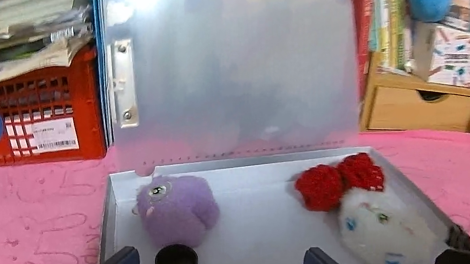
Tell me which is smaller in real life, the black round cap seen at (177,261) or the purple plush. the black round cap
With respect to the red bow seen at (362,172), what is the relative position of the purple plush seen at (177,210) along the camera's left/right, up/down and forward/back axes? 17.2 cm to the left / 3.2 cm down / 2.8 cm back
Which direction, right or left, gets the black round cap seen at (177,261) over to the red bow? right
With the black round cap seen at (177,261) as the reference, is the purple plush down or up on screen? up
